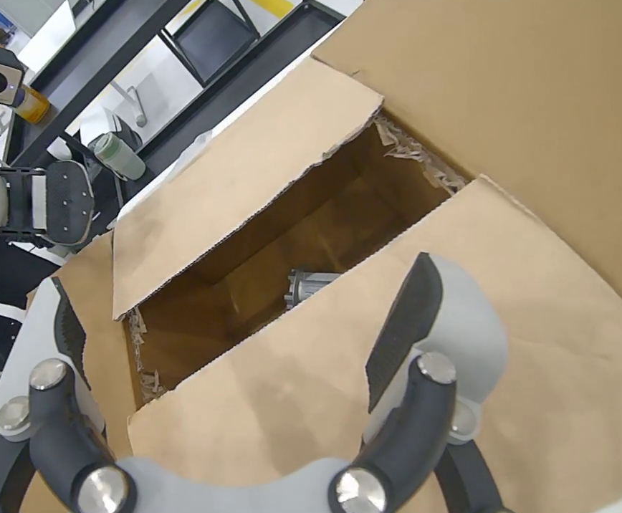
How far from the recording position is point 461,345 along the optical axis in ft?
0.275

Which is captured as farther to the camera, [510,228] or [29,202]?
[29,202]

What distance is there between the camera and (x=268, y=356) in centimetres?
18.2

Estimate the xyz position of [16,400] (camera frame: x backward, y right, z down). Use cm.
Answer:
(-7.0, -6.7, 3.4)

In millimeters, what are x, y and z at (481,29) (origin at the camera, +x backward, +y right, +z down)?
(-213, 103, -136)

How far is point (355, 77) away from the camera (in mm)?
244

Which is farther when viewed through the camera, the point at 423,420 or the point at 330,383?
the point at 330,383

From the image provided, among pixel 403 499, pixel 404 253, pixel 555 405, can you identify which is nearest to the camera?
pixel 403 499

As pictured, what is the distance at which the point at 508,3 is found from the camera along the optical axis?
0.210m

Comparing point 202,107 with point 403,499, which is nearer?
point 403,499

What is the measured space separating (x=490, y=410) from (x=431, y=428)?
100 millimetres

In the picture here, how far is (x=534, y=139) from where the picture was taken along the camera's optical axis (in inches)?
7.04

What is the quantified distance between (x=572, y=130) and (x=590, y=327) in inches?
3.56

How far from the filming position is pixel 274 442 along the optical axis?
0.547ft

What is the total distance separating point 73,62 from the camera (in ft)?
1.991

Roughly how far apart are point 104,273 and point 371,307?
227mm

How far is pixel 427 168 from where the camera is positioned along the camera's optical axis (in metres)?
0.218

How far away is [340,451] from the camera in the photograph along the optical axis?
158 mm

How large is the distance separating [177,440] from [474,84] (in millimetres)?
257

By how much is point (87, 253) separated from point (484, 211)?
314mm

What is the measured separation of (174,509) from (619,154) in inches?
8.10

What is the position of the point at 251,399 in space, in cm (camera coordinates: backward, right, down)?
(-17.8, -3.1, 7.4)

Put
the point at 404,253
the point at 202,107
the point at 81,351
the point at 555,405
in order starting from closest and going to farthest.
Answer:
the point at 81,351 → the point at 555,405 → the point at 404,253 → the point at 202,107
